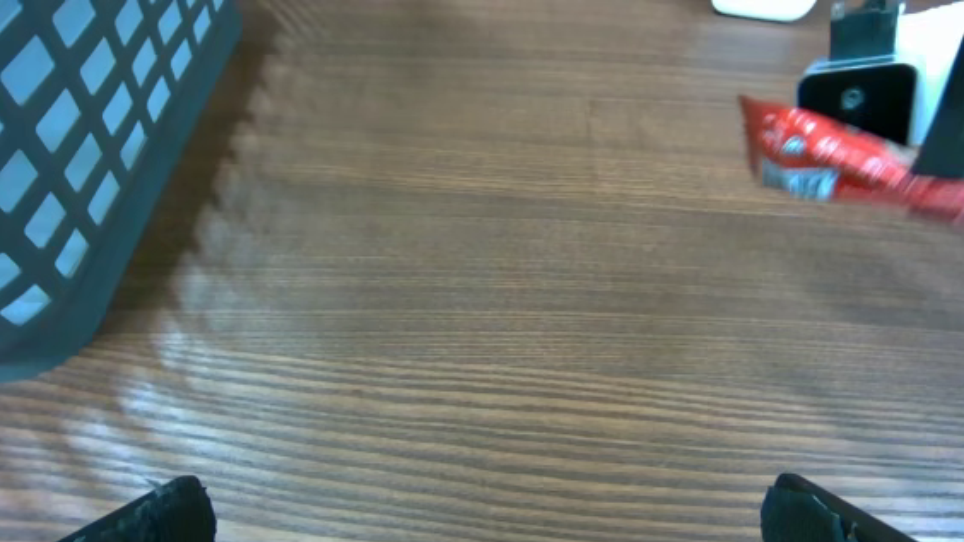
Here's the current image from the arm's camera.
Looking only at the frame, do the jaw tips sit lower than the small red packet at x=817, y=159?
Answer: yes
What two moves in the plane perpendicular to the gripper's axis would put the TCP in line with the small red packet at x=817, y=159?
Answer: 10.1 centimeters right, then 3.9 centimeters up
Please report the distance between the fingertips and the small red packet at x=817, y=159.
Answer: 14.8 centimeters
